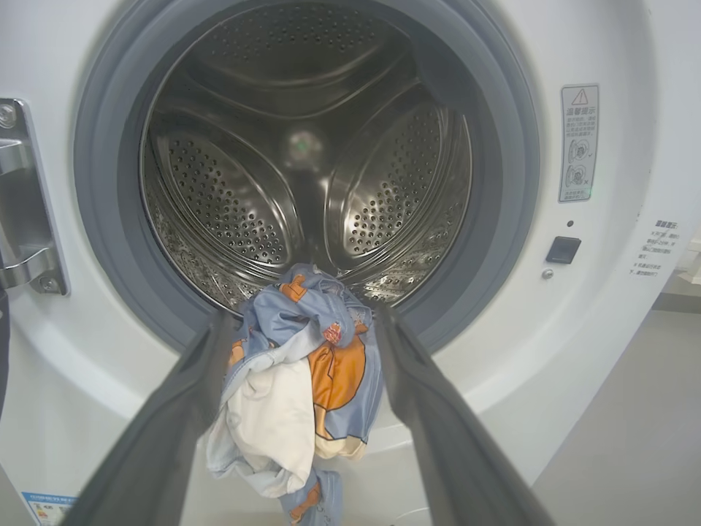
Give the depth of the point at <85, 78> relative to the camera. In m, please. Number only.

0.186

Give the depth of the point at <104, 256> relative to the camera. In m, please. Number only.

0.240

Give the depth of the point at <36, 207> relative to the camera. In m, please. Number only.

0.212

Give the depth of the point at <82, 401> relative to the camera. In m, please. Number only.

0.286

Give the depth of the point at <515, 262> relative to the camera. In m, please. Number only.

0.293

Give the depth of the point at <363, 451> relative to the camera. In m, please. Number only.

0.309

